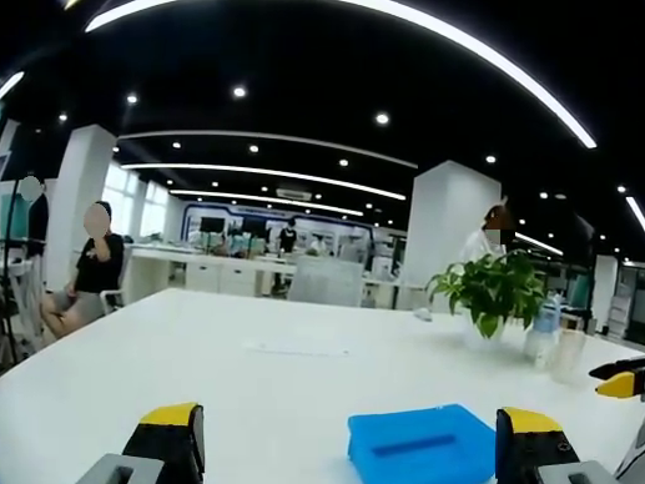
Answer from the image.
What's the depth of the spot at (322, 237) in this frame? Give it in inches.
Roughly 209.1 inches.
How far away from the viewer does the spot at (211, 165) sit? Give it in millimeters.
Roughly 4746 millimeters.
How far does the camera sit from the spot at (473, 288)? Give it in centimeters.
Roughly 67.3 centimeters.
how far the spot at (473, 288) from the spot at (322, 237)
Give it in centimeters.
Roughly 466.5 centimeters.
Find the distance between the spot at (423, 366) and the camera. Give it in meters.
Roughly 0.546 meters.
